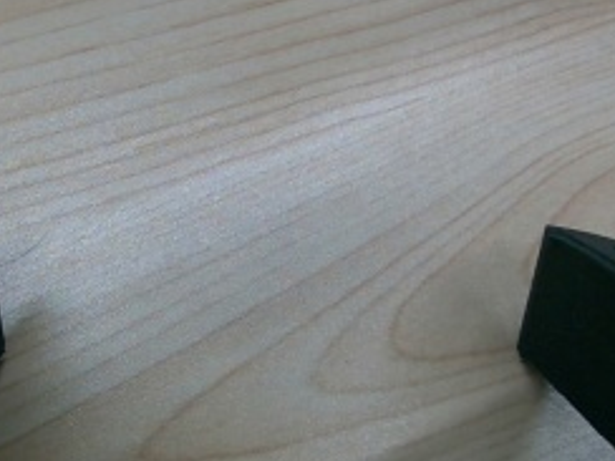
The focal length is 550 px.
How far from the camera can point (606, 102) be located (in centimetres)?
14.6

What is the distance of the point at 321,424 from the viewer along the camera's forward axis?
0.325 feet

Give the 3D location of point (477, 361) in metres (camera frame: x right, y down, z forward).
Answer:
(0.032, 0.025, 0.110)

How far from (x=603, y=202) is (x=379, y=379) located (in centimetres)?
6.7

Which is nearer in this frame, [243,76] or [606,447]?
[606,447]

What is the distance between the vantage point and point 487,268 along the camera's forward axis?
0.120 meters

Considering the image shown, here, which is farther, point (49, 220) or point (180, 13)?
point (180, 13)

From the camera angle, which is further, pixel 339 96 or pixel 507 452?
pixel 339 96

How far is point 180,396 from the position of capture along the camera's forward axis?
0.316 feet

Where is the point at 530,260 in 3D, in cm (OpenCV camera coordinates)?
(4.5, 0.6, 12.2)

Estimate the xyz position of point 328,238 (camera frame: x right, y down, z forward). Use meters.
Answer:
(0.004, 0.002, 0.116)

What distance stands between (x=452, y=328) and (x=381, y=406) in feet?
0.071

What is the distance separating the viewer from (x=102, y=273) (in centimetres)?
10.4

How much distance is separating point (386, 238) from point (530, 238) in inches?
1.21

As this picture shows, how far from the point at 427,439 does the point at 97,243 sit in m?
0.073

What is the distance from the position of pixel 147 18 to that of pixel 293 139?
51 mm

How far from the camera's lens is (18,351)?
0.094 meters

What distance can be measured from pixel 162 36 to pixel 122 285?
6.7 cm

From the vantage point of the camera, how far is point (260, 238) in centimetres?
11.3

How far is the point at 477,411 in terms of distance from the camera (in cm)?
10.6

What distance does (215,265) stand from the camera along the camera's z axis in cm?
10.9
